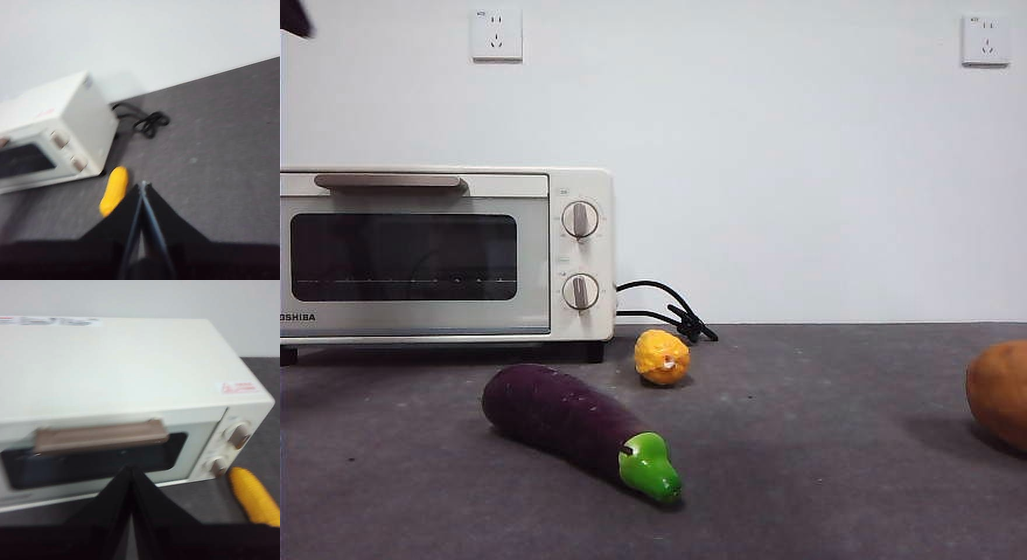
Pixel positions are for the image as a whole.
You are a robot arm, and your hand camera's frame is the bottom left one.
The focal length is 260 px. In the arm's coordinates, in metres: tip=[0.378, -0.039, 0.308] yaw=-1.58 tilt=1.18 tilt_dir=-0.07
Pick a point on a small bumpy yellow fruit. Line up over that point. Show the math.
Small bumpy yellow fruit: at (257, 497)
Spot straight below the gripper: (116, 553)
Offset right in the image ~ 0.237 m
Offset up in the image ~ 0.156 m
Image right, in the arm's axes = (cos(yaw), sin(yaw)) = (cos(-1.58), sin(-1.58)) = (-0.009, -1.000)
Image up, in the arm's axes = (-sin(yaw), cos(yaw)) = (1.000, -0.009)
Move = offset right * image right + offset up * image up = 0.237 * (-0.009, -1.000) + 0.156 * (1.000, -0.009) = (0.154, -0.238) m
Goal = tip + move = (0.378, -0.039) + (0.154, -0.238) = (0.532, -0.277) m
Distance to move = sqrt(0.154**2 + (-0.238)**2) = 0.283 m
Lined up already (within 0.02 m)? 0.283 >= 0.02, so no
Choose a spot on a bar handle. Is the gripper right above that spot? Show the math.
Bar handle: at (100, 436)
Spot straight below the gripper: (116, 553)
Offset right in the image ~ -0.020 m
Offset up in the image ~ 0.112 m
Image right, in the arm's axes = (cos(yaw), sin(yaw)) = (cos(-1.58), sin(-1.58)) = (-0.009, -1.000)
Image up, in the arm's axes = (-sin(yaw), cos(yaw)) = (1.000, -0.009)
Move = offset right * image right + offset up * image up = -0.020 * (-0.009, -1.000) + 0.112 * (1.000, -0.009) = (0.112, 0.019) m
Goal = tip + move = (0.378, -0.039) + (0.112, 0.019) = (0.490, -0.020) m
Distance to move = sqrt(0.112**2 + 0.019**2) = 0.114 m
Lined up (within 0.02 m)? 0.114 >= 0.02, so no
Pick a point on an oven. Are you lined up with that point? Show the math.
Oven: at (102, 379)
Spot straight below the gripper: (116, 553)
Offset right in the image ~ -0.024 m
Offset up in the image ~ 0.189 m
Image right, in the arm's axes = (cos(yaw), sin(yaw)) = (cos(-1.58), sin(-1.58)) = (-0.009, -1.000)
Image up, in the arm's axes = (-sin(yaw), cos(yaw)) = (1.000, -0.009)
Move = offset right * image right + offset up * image up = -0.024 * (-0.009, -1.000) + 0.189 * (1.000, -0.009) = (0.189, 0.022) m
Goal = tip + move = (0.378, -0.039) + (0.189, 0.022) = (0.567, -0.017) m
Distance to move = sqrt(0.189**2 + 0.022**2) = 0.190 m
Lined up (within 0.02 m)? 0.190 >= 0.02, so no
